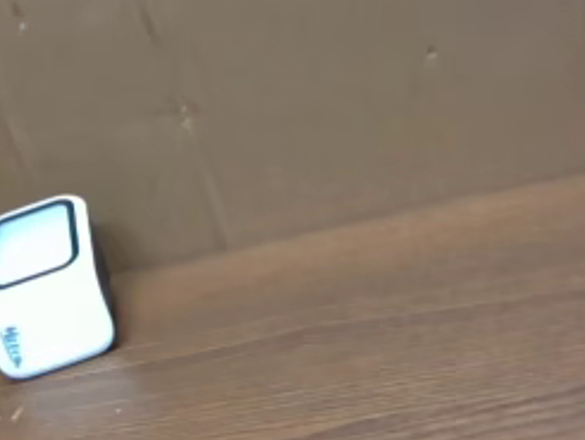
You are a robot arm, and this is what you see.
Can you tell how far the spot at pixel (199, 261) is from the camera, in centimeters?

65.3

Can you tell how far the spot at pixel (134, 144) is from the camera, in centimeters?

63.0

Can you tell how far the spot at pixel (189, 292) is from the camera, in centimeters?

60.3

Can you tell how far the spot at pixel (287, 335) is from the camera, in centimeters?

50.4

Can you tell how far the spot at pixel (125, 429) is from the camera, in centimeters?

45.4

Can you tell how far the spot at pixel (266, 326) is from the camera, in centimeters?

52.5

